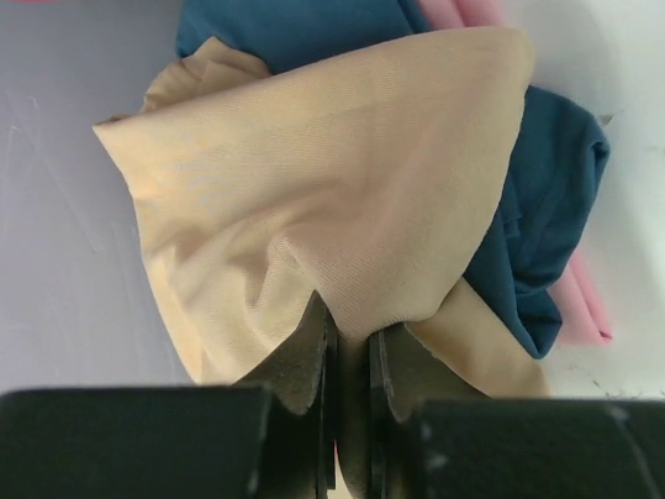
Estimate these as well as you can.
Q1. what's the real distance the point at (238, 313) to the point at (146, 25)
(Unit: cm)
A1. about 23.5 cm

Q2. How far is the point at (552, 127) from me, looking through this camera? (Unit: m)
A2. about 0.159 m

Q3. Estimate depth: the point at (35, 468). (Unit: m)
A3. about 0.033 m

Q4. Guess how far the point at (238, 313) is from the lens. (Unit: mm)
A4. about 174 mm

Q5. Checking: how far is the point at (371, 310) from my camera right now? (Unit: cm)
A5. about 11.2 cm

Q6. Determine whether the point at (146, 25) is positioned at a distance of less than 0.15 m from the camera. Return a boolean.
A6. false

